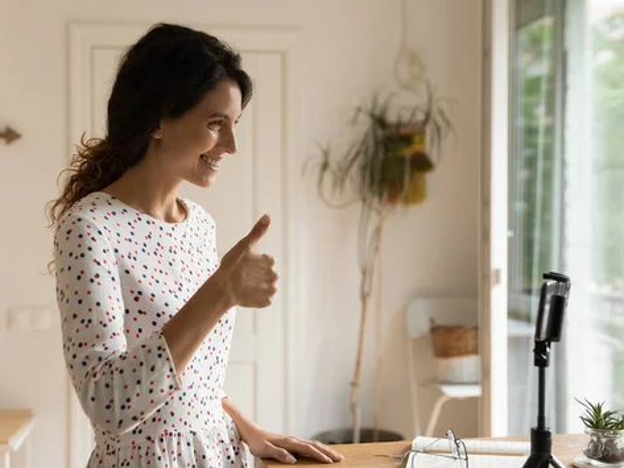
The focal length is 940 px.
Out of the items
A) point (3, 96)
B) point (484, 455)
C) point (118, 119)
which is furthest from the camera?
point (3, 96)

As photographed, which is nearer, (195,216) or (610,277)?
(195,216)

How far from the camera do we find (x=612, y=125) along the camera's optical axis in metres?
3.71

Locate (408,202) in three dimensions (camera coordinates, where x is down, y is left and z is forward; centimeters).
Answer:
(-13, -40, 393)

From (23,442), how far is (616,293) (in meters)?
2.37

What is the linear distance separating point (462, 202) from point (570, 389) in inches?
35.4

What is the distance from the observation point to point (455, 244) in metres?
4.08

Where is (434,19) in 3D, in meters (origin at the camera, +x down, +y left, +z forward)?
(-0.92, -0.52, 4.01)

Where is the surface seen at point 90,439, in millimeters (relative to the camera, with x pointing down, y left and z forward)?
(818, 881, 3719)

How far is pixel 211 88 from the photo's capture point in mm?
1551

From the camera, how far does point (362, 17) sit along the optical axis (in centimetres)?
393

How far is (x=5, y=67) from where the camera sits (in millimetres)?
3617

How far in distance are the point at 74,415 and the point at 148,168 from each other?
233cm

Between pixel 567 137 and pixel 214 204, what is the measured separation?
1.42m

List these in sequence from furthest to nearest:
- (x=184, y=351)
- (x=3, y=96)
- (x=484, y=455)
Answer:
(x=3, y=96)
(x=484, y=455)
(x=184, y=351)

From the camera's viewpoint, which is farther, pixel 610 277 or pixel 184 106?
pixel 610 277

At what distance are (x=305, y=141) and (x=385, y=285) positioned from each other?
0.71m

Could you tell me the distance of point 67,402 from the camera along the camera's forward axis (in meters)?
3.68

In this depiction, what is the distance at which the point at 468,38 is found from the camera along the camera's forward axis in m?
4.04

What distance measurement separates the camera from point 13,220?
3.63 metres

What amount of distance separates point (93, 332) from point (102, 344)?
0.02 metres

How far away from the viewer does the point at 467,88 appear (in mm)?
4059

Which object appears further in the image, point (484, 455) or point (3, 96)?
point (3, 96)
